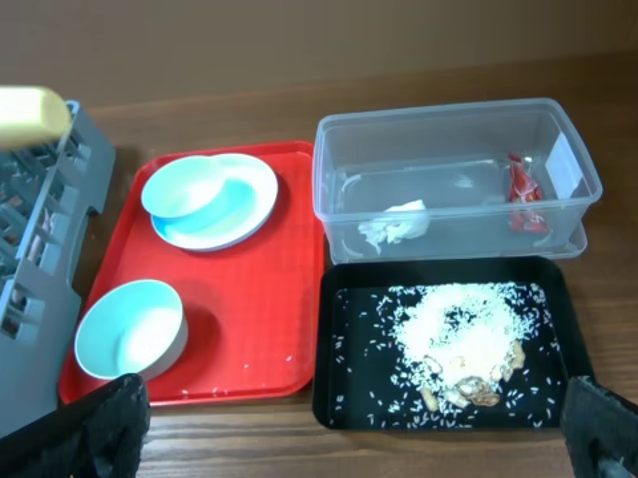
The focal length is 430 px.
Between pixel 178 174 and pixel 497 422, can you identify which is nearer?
pixel 497 422

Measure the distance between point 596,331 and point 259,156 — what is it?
0.524m

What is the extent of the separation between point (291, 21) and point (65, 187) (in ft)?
1.432

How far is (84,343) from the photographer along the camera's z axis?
0.484 meters

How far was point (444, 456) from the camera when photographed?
15.40 inches

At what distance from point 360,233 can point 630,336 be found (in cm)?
31.0

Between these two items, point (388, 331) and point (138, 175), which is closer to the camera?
point (388, 331)

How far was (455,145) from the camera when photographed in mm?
588

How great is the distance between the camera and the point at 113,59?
2.630 feet

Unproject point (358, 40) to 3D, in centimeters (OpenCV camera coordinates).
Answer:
(7.0, -34.8, 74.8)

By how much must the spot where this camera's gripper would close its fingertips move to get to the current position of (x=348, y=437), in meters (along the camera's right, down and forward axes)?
(0.022, 0.159, 0.323)

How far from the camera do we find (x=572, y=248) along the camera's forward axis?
492 millimetres

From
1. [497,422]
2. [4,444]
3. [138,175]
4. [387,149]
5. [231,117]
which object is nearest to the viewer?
[4,444]

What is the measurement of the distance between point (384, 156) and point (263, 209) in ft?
0.612

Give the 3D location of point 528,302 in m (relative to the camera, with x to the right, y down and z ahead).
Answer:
(0.235, 0.071, 0.465)

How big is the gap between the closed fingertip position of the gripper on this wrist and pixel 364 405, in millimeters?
364

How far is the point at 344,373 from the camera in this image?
1.492 feet

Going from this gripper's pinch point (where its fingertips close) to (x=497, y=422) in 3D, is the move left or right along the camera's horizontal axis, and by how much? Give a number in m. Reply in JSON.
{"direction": "right", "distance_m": 0.162}

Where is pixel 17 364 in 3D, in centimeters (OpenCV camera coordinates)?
(-30.3, 12.7, 46.0)

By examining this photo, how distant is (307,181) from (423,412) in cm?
36.5

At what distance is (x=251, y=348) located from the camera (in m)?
0.494

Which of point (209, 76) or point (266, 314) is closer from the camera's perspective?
point (266, 314)

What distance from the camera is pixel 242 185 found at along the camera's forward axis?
638mm

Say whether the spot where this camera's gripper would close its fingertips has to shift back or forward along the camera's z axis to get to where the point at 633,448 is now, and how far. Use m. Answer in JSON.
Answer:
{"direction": "back", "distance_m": 0.027}

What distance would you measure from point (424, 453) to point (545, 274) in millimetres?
233

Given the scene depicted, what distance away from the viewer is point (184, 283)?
22.32 inches

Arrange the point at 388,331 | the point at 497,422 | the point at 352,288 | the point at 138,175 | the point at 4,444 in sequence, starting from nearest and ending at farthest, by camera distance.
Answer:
the point at 4,444, the point at 497,422, the point at 388,331, the point at 352,288, the point at 138,175
